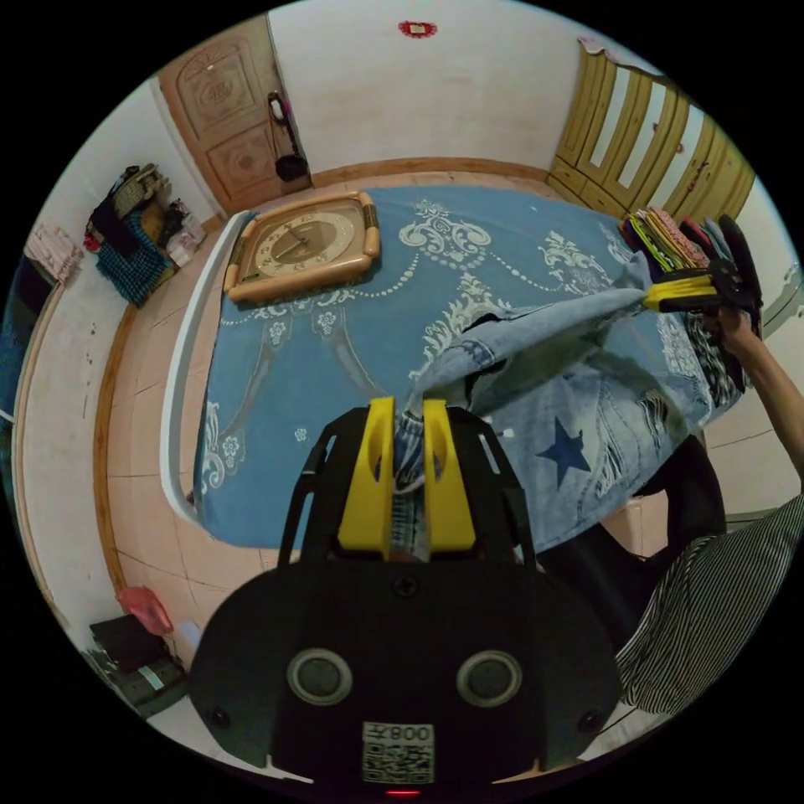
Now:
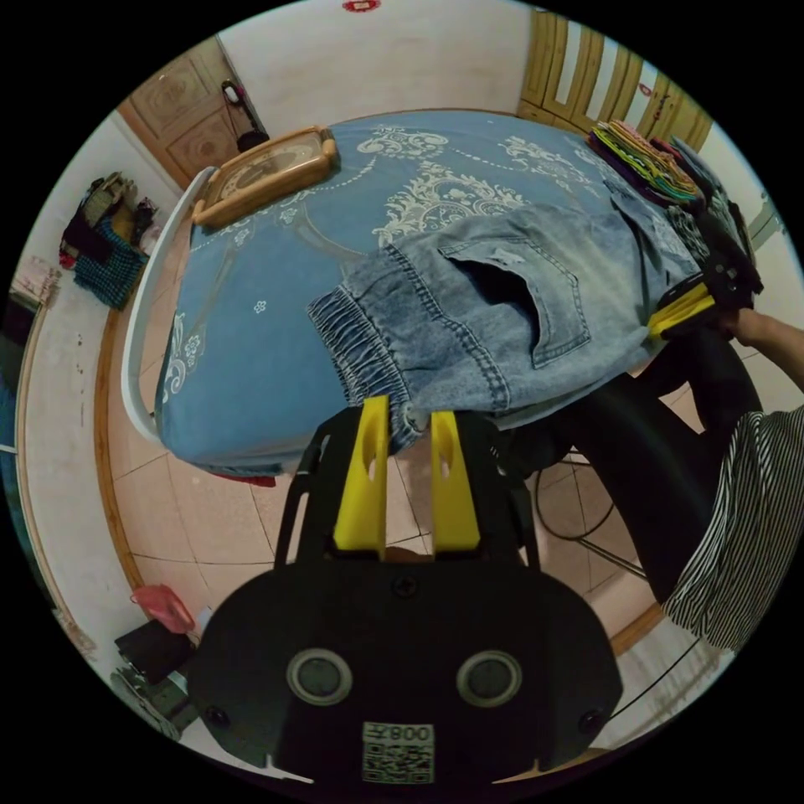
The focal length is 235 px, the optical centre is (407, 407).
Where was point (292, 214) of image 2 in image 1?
[331, 323]
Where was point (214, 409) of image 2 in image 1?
[257, 517]
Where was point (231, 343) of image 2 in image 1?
[272, 463]
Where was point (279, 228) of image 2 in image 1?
[317, 337]
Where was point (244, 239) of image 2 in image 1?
[281, 338]
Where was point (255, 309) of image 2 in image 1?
[296, 435]
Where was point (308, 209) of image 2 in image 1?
[347, 322]
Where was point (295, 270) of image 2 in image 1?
[334, 404]
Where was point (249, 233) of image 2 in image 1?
[286, 330]
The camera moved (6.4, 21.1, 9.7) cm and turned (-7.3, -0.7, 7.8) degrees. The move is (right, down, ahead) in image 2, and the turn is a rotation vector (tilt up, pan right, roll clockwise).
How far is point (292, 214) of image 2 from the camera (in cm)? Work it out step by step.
Match in image 1: (331, 323)
Lens distortion: too large to triangulate
Estimated depth ~ 39.4 cm
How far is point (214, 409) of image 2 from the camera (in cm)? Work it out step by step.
Match in image 1: (257, 517)
Lens distortion: too large to triangulate
Estimated depth ~ 33.0 cm
